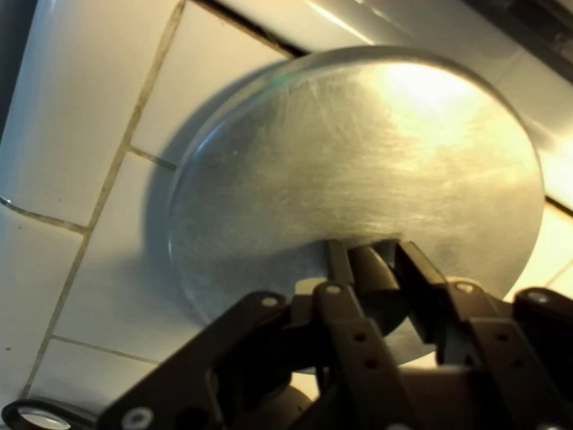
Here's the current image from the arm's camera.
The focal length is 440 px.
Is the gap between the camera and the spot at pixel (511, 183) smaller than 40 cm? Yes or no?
yes
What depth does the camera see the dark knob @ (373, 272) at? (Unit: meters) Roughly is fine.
0.15 m from the camera.
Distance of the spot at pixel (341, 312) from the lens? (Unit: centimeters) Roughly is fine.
Somewhere near 11 cm.
